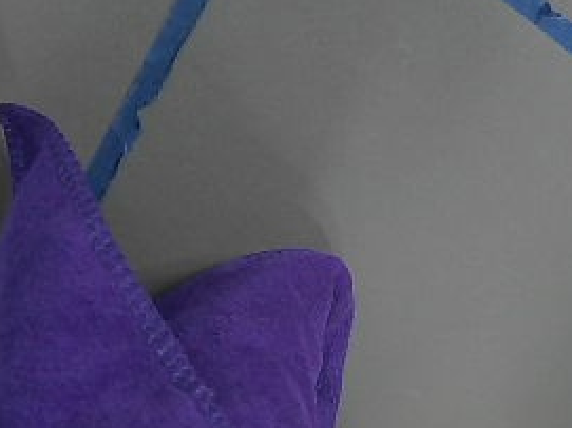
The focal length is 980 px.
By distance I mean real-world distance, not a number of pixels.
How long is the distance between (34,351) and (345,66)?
0.171 m

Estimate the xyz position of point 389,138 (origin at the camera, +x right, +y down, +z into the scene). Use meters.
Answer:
(0.039, -0.029, 0.372)

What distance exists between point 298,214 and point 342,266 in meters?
0.031

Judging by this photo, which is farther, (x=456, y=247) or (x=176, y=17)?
(x=456, y=247)

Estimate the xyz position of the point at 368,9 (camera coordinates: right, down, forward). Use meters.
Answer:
(0.029, -0.072, 0.351)

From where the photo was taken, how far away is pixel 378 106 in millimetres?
366

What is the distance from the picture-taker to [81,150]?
0.323 m

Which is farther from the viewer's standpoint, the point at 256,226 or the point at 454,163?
the point at 454,163

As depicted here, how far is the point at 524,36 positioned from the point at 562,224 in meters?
0.090

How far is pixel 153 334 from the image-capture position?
232 mm

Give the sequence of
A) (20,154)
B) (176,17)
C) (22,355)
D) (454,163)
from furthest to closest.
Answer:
(454,163), (176,17), (20,154), (22,355)

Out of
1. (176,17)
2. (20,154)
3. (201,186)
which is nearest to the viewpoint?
(20,154)

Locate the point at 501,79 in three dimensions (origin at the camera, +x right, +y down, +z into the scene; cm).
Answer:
(8.5, -5.3, 38.6)

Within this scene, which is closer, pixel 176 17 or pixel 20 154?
pixel 20 154

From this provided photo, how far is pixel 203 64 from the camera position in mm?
331

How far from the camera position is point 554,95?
40.1 cm

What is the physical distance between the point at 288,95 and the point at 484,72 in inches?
3.31

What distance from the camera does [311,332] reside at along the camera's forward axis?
1.134 ft

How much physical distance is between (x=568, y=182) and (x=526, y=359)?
0.283 feet

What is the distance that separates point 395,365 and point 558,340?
9.1 cm

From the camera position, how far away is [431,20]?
36.4 centimetres

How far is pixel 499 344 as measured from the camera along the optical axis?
43.6 centimetres

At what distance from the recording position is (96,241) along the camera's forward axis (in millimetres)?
258
